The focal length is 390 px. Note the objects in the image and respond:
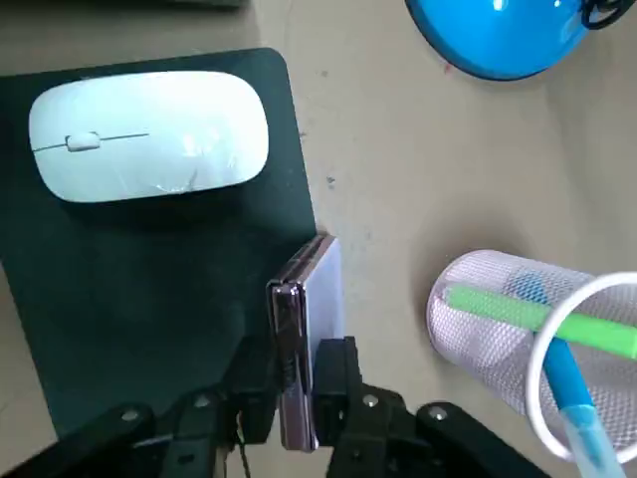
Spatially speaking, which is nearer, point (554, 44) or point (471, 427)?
point (471, 427)

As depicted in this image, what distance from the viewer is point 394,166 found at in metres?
0.234

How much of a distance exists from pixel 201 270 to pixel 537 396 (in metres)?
0.174

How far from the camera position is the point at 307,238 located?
22.7cm

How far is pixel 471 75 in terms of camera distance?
0.777 ft

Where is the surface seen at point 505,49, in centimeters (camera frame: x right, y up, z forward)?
(11.0, 11.7, 23.0)

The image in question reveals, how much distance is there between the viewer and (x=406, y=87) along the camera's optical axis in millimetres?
230

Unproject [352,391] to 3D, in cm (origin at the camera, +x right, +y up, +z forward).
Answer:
(0.9, -4.2, 11.0)

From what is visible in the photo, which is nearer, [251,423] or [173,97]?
[251,423]

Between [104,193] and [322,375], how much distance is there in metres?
0.137

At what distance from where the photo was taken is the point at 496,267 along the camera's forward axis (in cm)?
22.2

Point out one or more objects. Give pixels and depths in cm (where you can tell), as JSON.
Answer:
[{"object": "phone", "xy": [310, 330]}, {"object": "white mouse", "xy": [150, 134], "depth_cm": 18.0}]

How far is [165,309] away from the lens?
8.43 inches

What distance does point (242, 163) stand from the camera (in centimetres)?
19.4

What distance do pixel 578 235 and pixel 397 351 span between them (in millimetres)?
153

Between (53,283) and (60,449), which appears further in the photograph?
(53,283)

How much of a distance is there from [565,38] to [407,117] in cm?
11.0

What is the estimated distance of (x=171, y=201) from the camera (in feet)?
0.686
